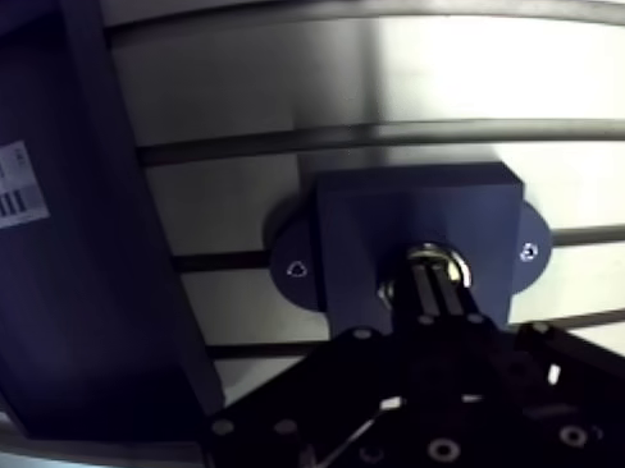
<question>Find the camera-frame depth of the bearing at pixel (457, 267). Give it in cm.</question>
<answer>16.9</answer>
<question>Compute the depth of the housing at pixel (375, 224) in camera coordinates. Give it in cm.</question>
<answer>17.1</answer>
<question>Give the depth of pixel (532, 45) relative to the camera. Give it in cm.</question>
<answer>16.3</answer>
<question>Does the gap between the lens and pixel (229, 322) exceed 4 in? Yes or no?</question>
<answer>yes</answer>
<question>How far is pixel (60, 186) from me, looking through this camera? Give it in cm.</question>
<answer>18.7</answer>
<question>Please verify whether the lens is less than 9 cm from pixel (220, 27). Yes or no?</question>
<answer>no</answer>
